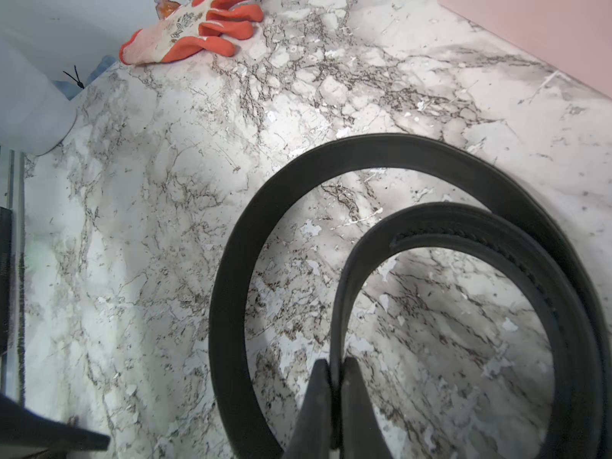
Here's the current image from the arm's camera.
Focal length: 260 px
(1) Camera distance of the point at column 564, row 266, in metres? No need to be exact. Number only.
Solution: 0.11
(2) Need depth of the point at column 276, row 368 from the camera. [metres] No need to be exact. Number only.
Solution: 0.17
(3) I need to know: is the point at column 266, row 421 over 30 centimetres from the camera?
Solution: No.
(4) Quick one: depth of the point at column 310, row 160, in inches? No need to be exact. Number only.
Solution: 7
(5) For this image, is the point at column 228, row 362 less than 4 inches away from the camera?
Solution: No.
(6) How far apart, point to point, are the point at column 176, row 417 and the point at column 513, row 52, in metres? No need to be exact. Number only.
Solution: 0.35
